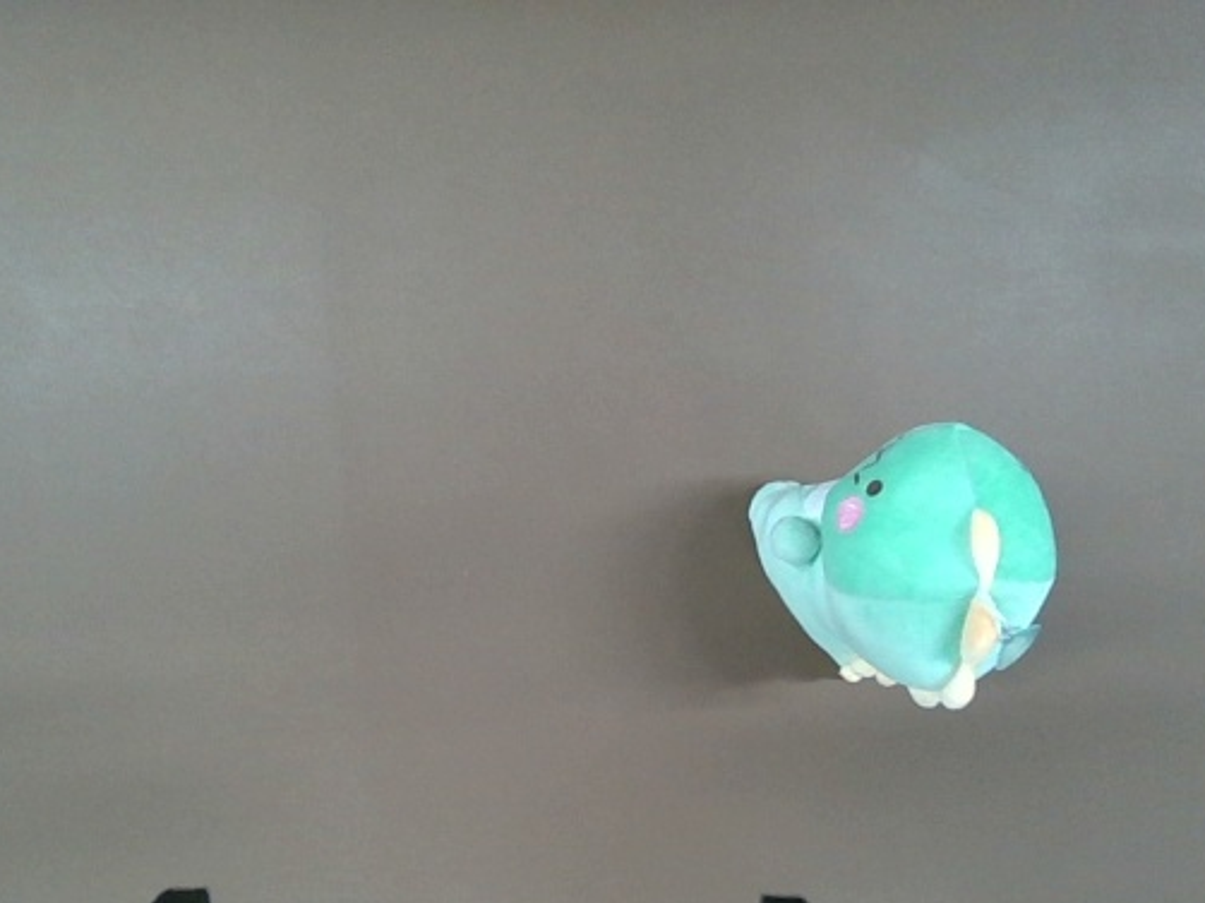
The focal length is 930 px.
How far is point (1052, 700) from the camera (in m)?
0.61
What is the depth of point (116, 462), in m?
0.57
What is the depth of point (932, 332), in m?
0.56
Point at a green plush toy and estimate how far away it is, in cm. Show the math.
Location: (915, 563)
Endpoints: (873, 452), (966, 702)
Apparent span = √((966 - 873)² + (702 - 452)²) = 267 px
Physical span ≈ 12.3 cm
Distance from the camera = focal length · physical span / apparent span = 930 · 12.3 / 267 = 42.8 cm
